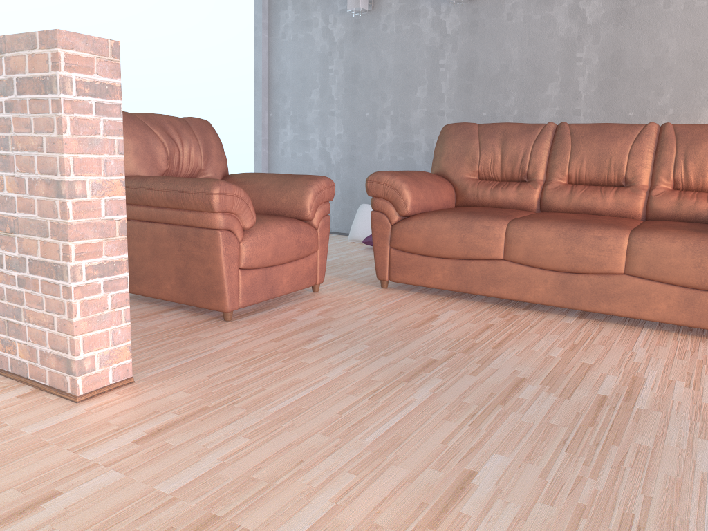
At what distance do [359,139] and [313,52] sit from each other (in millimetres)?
909

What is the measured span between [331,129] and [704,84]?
291cm

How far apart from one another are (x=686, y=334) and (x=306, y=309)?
173cm

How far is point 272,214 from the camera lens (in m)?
3.22

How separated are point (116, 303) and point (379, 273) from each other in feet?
5.81

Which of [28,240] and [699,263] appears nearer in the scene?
[28,240]

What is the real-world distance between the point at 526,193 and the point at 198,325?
201cm

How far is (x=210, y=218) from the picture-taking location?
256 cm

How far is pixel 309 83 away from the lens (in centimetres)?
554

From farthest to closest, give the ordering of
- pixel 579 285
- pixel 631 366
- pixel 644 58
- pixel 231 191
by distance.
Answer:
1. pixel 644 58
2. pixel 579 285
3. pixel 231 191
4. pixel 631 366

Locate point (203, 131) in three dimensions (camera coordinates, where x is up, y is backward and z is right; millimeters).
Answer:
(743, -3389, -831)

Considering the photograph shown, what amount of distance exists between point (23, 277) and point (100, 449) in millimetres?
658

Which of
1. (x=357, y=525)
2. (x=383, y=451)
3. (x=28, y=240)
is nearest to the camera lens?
(x=357, y=525)

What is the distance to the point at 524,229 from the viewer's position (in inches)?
117

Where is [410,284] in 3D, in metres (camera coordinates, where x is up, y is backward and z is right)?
(-0.10, -3.36, 0.31)

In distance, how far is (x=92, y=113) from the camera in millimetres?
1751

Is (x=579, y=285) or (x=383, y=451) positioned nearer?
(x=383, y=451)

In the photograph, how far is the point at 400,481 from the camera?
144cm

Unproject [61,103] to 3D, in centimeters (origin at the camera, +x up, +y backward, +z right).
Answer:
(44, -167, -79)

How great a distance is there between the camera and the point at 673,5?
4018mm

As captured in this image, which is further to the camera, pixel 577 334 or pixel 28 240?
pixel 577 334

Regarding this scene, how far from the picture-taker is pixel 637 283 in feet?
9.05

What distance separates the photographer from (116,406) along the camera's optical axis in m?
1.81
